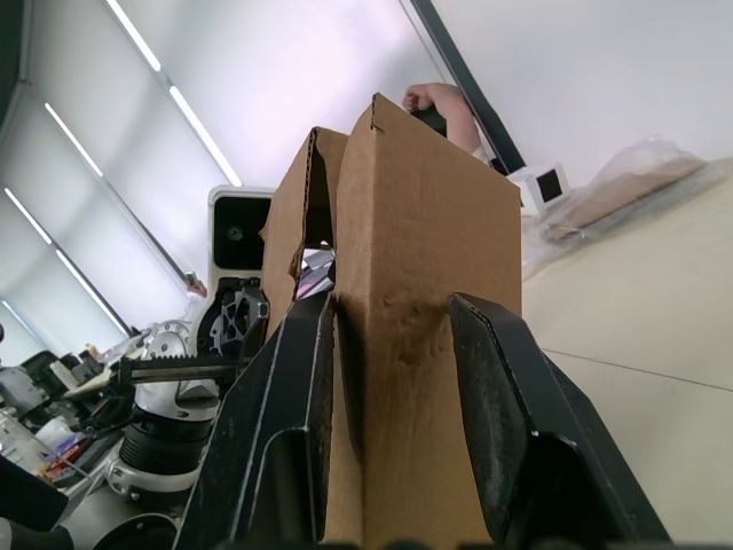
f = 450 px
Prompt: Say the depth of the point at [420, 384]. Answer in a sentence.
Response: It's 97 millimetres away.

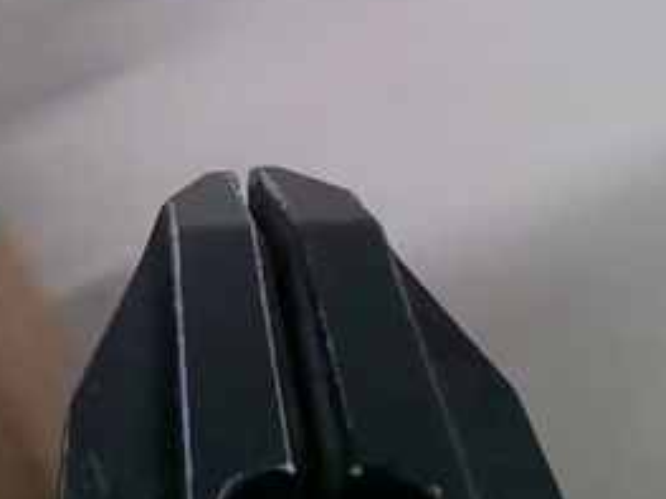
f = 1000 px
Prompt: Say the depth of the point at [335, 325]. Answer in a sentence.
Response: It's 71 millimetres away.

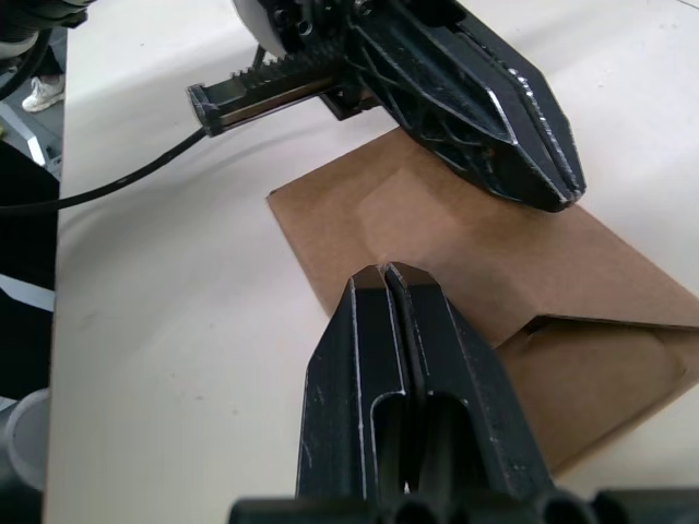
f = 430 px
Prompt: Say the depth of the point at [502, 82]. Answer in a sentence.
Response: It's 95 millimetres away.

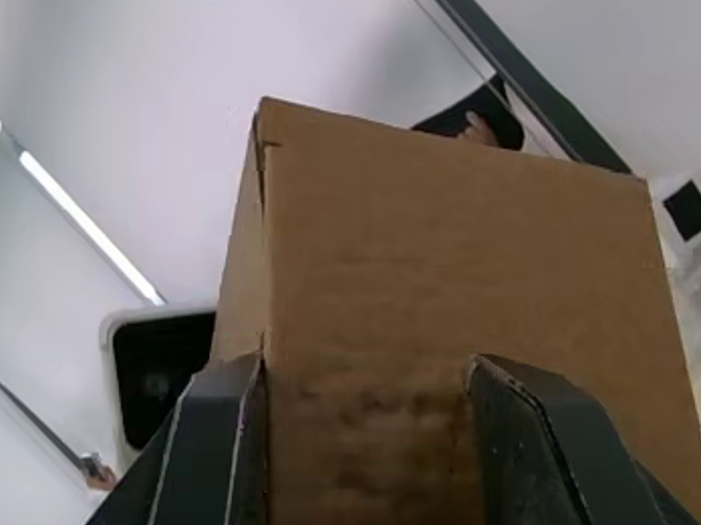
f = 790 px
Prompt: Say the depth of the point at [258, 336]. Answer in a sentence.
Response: It's 105 millimetres away.

